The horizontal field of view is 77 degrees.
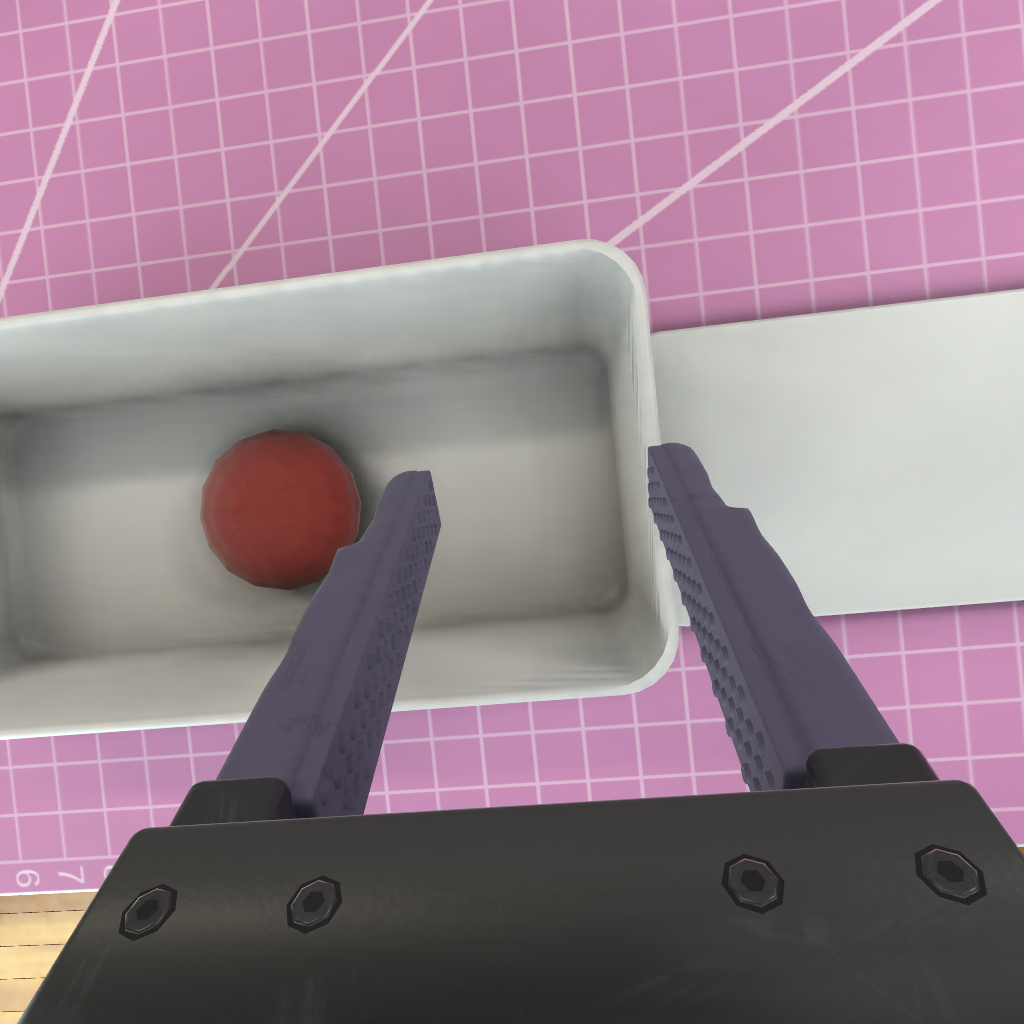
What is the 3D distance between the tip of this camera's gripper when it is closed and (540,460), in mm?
140

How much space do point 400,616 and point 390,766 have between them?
0.744ft

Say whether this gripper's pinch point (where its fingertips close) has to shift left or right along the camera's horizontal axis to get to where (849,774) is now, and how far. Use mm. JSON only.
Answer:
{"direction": "right", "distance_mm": 29}

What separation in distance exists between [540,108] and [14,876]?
478mm

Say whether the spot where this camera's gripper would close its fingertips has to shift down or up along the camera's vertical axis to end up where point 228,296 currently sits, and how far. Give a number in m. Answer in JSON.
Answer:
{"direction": "up", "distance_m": 0.060}

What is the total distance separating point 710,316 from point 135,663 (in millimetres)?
312

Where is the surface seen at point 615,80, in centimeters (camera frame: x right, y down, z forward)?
(4.9, -20.5, 30.3)

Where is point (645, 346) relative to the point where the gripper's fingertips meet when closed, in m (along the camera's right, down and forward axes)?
(0.031, -0.041, 0.017)

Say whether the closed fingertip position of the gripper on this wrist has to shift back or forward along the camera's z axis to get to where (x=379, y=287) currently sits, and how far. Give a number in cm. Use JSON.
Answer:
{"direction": "forward", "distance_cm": 3.1}

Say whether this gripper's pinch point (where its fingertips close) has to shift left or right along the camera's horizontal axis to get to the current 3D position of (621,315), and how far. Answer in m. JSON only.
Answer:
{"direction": "right", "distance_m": 0.030}

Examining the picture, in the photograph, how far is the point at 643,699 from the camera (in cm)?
30.9

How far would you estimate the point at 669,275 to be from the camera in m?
0.30

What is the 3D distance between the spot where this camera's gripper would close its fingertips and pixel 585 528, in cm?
14.1

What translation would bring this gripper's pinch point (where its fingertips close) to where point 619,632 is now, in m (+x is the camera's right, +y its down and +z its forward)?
(0.035, 0.054, 0.084)

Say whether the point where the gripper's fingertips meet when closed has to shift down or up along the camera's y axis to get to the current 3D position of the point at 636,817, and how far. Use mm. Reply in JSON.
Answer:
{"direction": "down", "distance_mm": 35}

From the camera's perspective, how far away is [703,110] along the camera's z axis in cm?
30.0

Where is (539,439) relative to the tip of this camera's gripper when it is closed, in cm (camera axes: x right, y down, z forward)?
(0.6, -2.8, 13.8)

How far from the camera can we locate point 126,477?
0.33 m

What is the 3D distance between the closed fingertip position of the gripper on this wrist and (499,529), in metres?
0.14

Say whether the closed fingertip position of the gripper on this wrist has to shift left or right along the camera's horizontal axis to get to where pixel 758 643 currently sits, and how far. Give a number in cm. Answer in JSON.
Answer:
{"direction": "right", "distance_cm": 2.8}
